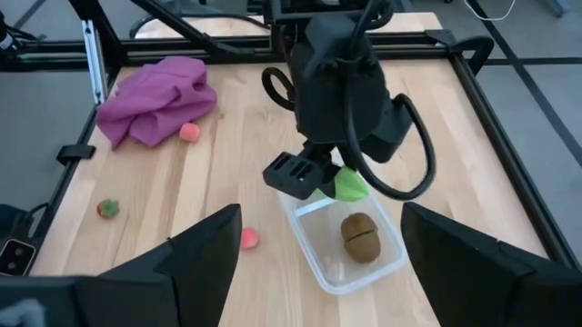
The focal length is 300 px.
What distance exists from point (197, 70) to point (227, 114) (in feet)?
0.314

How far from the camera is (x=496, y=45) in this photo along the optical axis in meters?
2.090

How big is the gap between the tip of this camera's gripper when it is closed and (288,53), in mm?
176

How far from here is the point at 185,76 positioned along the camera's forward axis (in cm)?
51.6

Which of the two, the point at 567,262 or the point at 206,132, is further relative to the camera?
the point at 206,132

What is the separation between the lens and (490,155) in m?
0.503

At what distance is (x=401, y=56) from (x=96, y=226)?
0.657 metres

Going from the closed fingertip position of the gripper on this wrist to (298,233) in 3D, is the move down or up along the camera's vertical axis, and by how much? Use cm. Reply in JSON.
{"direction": "down", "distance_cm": 7.0}

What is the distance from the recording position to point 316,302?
37.8 centimetres

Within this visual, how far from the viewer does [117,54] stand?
0.615 m

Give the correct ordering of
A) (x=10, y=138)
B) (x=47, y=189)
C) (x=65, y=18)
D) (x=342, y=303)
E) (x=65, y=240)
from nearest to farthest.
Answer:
(x=342, y=303) < (x=65, y=240) < (x=47, y=189) < (x=10, y=138) < (x=65, y=18)

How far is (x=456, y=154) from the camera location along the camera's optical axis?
505 millimetres

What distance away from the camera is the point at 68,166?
0.496 m

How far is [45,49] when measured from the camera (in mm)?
649

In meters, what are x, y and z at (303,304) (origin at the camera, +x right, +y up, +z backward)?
(0.015, -0.179, -0.377)

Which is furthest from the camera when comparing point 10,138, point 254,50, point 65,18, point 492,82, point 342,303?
point 65,18

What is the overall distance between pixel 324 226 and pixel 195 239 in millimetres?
373

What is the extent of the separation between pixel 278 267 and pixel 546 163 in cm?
178.5

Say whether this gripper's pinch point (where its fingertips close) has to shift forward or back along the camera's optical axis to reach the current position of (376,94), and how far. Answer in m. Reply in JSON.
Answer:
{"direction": "forward", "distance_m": 0.084}

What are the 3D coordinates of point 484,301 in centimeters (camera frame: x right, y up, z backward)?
(4.3, -3.0, -6.5)

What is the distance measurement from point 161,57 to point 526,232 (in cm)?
73.1

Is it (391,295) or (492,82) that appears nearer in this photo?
(391,295)

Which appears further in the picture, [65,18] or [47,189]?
[65,18]

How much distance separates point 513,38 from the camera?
6.985ft

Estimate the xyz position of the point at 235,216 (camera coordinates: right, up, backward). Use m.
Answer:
(-0.018, -0.017, -0.096)

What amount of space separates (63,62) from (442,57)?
2.703 ft

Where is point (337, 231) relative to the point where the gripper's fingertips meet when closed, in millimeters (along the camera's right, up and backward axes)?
(57, -78, -322)
